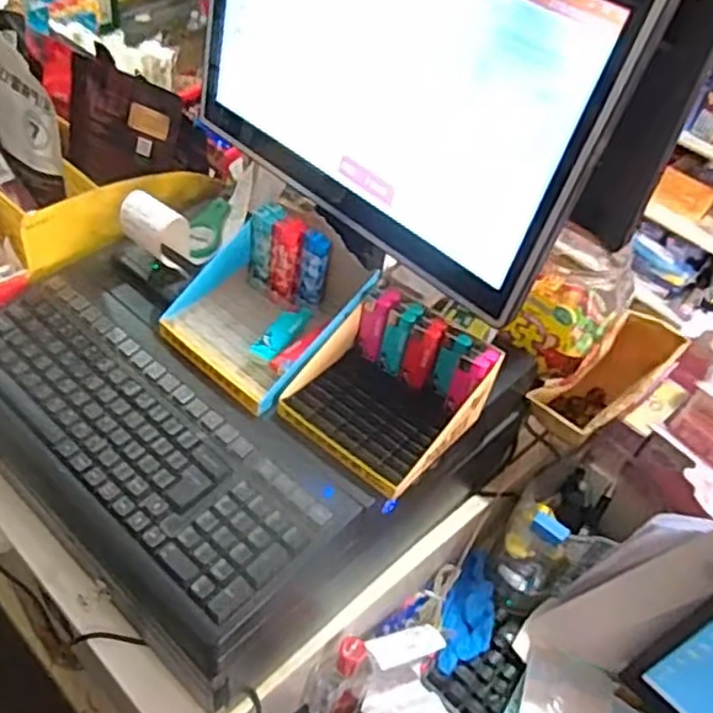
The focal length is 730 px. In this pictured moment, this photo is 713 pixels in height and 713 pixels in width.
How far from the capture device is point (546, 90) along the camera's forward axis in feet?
1.692

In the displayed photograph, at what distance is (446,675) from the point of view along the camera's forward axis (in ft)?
2.544

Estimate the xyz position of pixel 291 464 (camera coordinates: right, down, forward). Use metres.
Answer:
(-0.058, 0.091, 0.584)

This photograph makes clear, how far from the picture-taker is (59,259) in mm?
713

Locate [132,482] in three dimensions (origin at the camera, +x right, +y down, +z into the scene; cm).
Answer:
(-18.4, 10.3, 56.1)

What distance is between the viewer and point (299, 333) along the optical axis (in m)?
0.657

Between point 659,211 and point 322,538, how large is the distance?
2.091 meters

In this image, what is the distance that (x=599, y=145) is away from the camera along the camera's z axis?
19.67 inches

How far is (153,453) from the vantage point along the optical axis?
0.579 meters

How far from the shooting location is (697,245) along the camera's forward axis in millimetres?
2347

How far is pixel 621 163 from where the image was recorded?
61.9 cm

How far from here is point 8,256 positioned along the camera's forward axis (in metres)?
0.737

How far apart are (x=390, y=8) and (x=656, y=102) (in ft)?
0.656

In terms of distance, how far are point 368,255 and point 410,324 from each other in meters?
0.109

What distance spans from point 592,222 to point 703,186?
6.018ft

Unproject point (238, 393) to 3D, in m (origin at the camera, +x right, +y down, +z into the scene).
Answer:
(-0.107, 0.035, 0.622)

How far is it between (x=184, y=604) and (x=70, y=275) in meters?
0.359

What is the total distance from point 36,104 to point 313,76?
26.7cm
